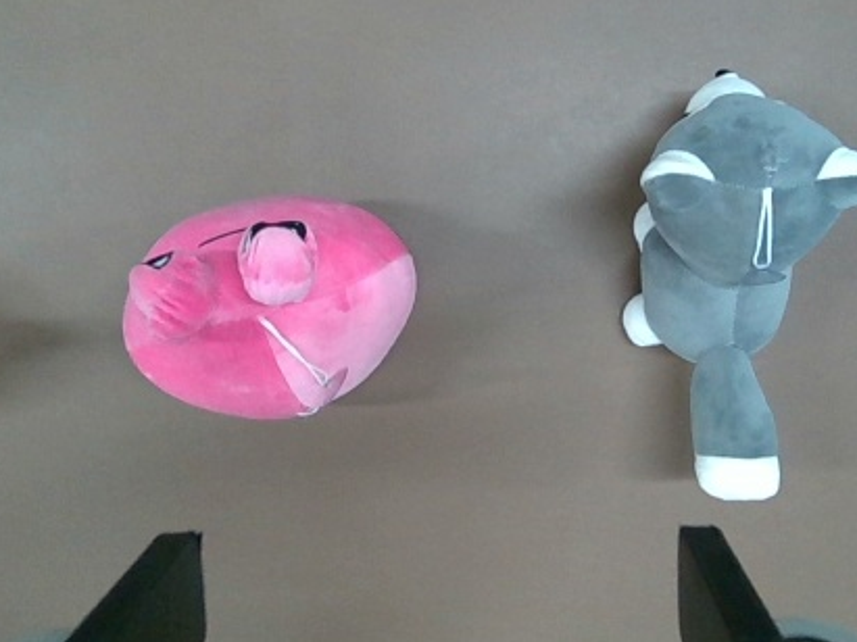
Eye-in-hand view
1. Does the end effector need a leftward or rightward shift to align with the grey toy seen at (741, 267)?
right
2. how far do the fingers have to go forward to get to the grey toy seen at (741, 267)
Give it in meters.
approximately 0.315 m
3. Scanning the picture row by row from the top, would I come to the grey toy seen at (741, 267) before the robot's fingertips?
yes
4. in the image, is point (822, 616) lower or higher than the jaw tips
lower
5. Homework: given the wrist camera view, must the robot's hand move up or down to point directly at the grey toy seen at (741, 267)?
up
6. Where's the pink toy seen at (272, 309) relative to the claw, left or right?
left
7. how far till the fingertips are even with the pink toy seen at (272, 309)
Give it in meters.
approximately 0.296 m
